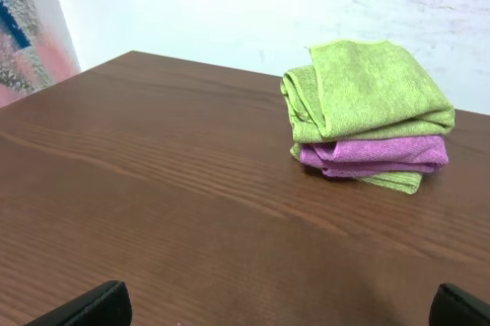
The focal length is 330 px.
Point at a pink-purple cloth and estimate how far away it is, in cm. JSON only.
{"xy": [348, 158], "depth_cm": 32.4}
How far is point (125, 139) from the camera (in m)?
0.434
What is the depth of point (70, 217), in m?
0.320
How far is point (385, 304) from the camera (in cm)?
26.3
